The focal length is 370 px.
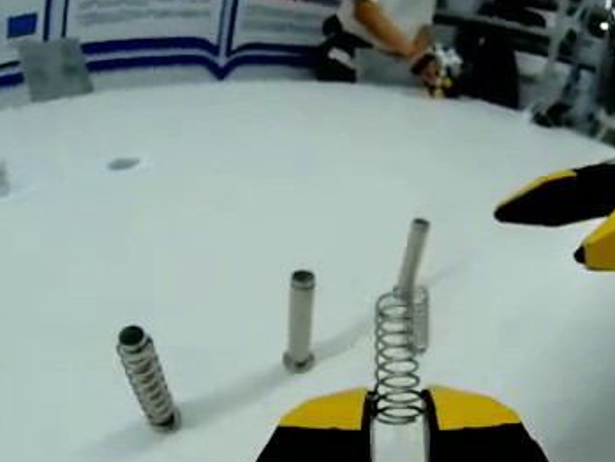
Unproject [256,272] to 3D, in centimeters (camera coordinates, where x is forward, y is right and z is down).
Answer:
(26.8, -3.7, 3.0)

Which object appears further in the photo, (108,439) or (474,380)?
(474,380)

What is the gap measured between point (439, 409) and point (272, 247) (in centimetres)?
22.1

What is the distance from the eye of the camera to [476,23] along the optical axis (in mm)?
2037

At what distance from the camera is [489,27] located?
200.9cm

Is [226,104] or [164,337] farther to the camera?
[226,104]

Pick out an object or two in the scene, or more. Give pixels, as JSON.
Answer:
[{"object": "spring", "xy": [395, 328]}]

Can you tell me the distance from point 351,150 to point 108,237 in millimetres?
369

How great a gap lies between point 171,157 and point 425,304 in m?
0.361

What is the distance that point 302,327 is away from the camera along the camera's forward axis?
17.9 cm

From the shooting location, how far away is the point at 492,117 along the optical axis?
1123 mm

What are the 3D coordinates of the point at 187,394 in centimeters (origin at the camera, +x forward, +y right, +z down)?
(17.1, -6.4, 8.2)

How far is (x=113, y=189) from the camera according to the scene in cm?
35.8

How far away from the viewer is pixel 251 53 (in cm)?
219.7

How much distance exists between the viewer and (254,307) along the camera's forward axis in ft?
0.768

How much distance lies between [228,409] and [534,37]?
2.499 metres

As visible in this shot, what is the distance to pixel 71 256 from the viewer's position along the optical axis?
0.253 m

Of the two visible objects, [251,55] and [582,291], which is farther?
[251,55]
